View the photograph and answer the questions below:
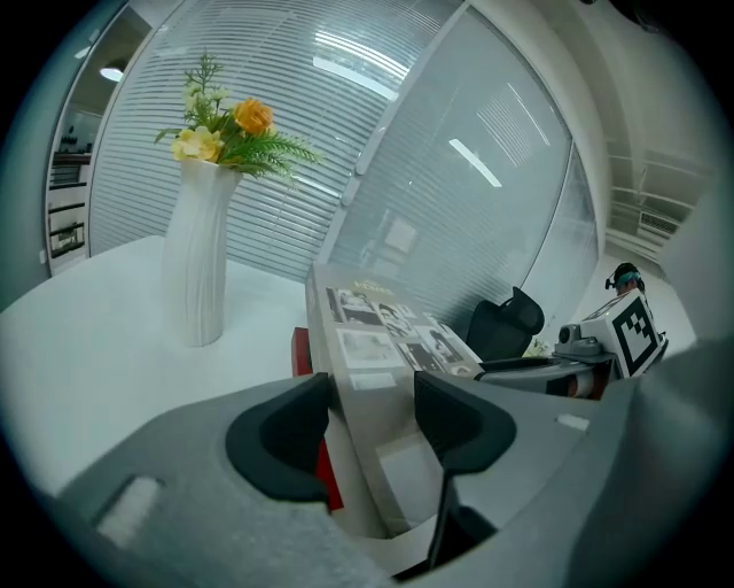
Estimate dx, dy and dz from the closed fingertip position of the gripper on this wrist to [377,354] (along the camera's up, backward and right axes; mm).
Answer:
(9, -5, -2)

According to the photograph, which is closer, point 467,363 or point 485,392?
point 485,392

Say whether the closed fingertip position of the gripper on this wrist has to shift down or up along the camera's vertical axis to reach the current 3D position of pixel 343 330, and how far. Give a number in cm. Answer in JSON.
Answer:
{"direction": "up", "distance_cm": 2.5}

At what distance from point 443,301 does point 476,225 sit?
13.85 inches

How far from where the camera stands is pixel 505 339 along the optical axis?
726 mm

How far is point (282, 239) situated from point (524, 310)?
1.074 m

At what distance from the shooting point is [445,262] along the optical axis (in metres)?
0.652

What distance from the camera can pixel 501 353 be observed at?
28.85 inches

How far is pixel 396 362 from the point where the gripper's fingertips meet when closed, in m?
0.013

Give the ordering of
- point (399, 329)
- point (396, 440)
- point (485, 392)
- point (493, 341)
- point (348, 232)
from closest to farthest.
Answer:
point (485, 392), point (396, 440), point (399, 329), point (348, 232), point (493, 341)

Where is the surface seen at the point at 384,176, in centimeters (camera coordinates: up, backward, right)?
(34.4, -46.4, 4.8)

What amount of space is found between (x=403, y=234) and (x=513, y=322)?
0.706m

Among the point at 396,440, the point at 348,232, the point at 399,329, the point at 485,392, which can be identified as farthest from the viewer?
the point at 348,232

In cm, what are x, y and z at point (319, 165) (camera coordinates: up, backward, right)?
(34.2, -40.6, -13.6)

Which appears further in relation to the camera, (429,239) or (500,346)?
(500,346)

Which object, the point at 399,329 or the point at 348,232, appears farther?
the point at 348,232

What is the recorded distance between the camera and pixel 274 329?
294 mm

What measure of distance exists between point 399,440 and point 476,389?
5.3 cm

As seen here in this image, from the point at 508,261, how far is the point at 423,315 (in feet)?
2.917

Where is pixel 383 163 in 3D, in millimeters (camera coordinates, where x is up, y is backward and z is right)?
(377, -446, 44)

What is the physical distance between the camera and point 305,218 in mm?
456

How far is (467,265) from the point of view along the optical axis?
0.687m

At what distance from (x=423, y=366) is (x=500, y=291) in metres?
0.976

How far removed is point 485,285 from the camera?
0.768 meters

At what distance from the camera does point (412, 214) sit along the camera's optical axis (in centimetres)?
53.8

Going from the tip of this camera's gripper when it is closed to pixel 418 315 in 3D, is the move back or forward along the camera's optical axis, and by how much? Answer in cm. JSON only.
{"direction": "forward", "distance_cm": 5.8}

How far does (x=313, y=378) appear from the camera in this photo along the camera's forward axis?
81 mm
